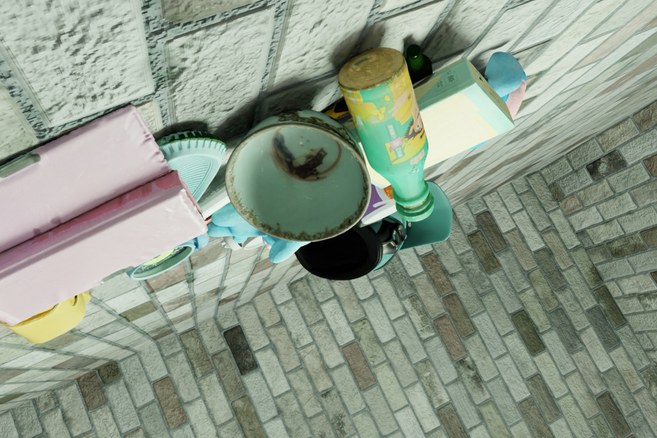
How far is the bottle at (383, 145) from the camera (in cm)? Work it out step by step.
Opposite edges: (366, 51), (422, 220)
Actual size ≈ 19.4 cm
Size in pixels = √((422 - 366)² + (220 - 51)²) = 178 px
Focal length ≈ 560 px
Distance from the camera = focal length · actual size / size in pixels = 560 · 19.4 / 178 = 61.0 cm
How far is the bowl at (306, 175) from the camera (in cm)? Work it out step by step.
Opposite edges: (225, 177), (369, 178)
Actual size ≈ 16.4 cm
Size in pixels = √((369 - 225)² + (178 - 177)²) = 144 px
Distance from the camera = focal length · actual size / size in pixels = 560 · 16.4 / 144 = 63.8 cm
